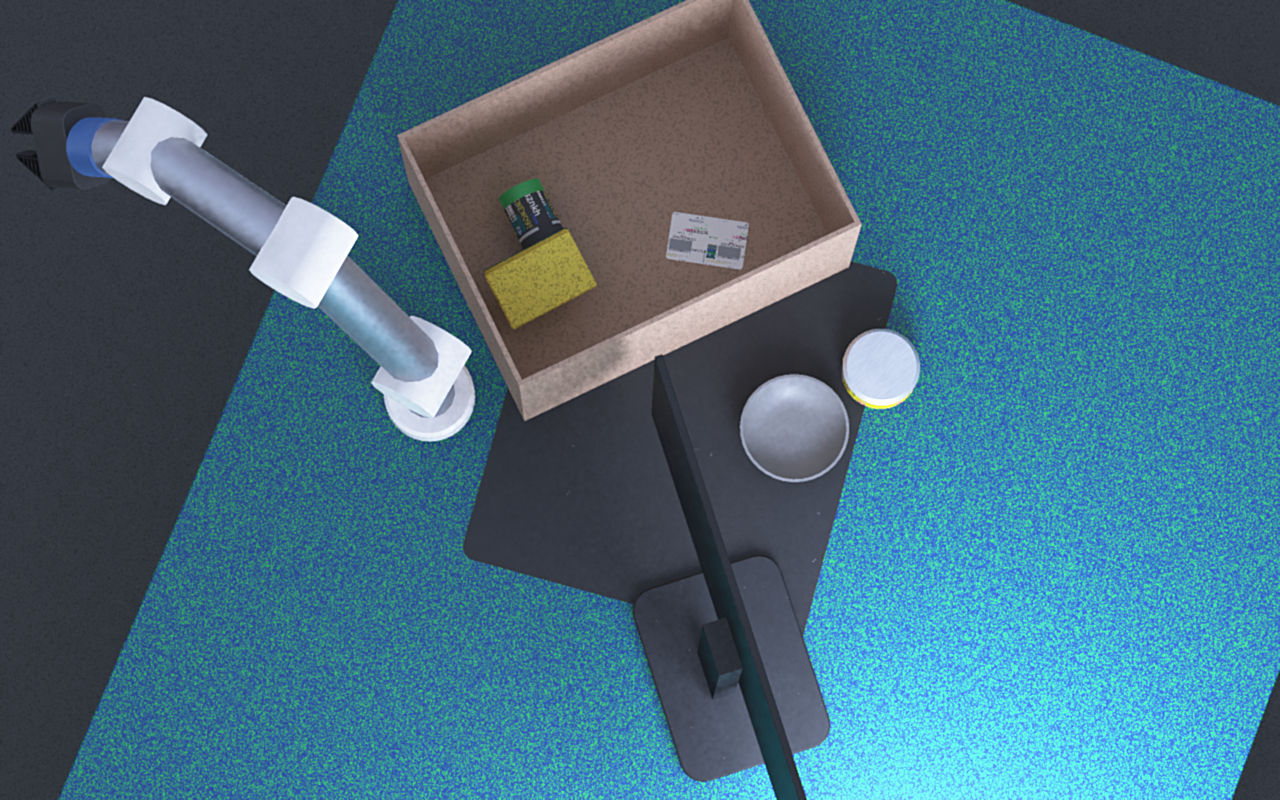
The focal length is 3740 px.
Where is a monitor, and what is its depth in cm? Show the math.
Position in the image: (725, 659)
Opposite edges: (633, 609), (776, 563)
Span in the image = √((776 - 633)² + (609 - 563)²) = 150 px
Actual span ≈ 16.4 cm
Distance from the camera = focal length × actual span / span in the image = 3740 × 16.4 / 150 = 408.9 cm
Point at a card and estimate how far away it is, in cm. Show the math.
Position in the image: (707, 240)
Opposite edges: (669, 235), (745, 246)
Span in the image = √((745 - 669)² + (246 - 235)²) = 77 px
Actual span ≈ 8.6 cm
Distance from the camera = focal length × actual span / span in the image = 3740 × 8.6 / 77 = 417.7 cm
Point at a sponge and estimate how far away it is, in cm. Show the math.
Position in the image: (539, 278)
Opposite edges: (497, 300), (581, 256)
Span in the image = √((581 - 497)² + (300 - 256)²) = 95 px
Actual span ≈ 10.3 cm
Distance from the camera = focal length × actual span / span in the image = 3740 × 10.3 / 95 = 405.5 cm
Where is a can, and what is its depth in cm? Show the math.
Position in the image: (880, 368)
Opposite edges: (865, 405), (895, 332)
Span in the image = √((895 - 865)² + (405 - 332)²) = 79 px
Actual span ≈ 8.8 cm
Distance from the camera = focal length × actual span / span in the image = 3740 × 8.8 / 79 = 416.6 cm
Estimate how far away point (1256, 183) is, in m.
4.179
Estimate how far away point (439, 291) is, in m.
4.152
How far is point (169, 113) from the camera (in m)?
3.754
